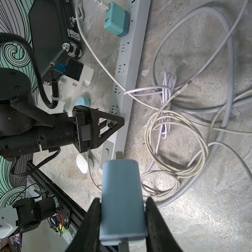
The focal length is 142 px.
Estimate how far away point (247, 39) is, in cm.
21.5
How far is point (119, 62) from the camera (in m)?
0.318
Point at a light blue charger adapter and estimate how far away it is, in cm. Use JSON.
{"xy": [121, 196], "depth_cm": 8.6}
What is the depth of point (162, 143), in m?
0.293
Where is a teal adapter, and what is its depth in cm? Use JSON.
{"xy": [116, 18], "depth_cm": 27.4}
